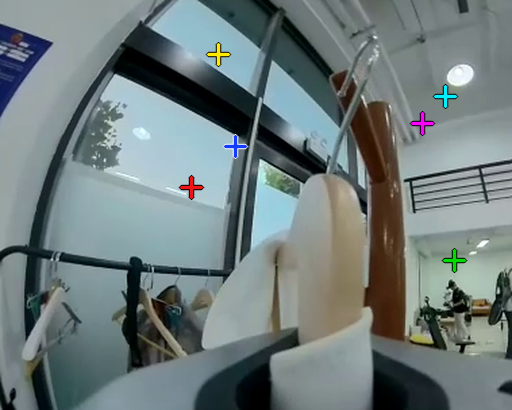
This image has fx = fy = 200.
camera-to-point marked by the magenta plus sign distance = 12.4 feet
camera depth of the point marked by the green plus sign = 13.0 feet
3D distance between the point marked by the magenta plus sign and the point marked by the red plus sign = 17.6 feet
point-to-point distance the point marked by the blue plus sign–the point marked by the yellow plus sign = 2.4 feet
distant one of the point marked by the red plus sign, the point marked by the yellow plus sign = the point marked by the yellow plus sign
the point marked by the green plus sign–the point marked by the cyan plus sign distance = 14.9 feet
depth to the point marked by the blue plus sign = 4.7 feet
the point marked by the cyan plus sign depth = 10.2 feet
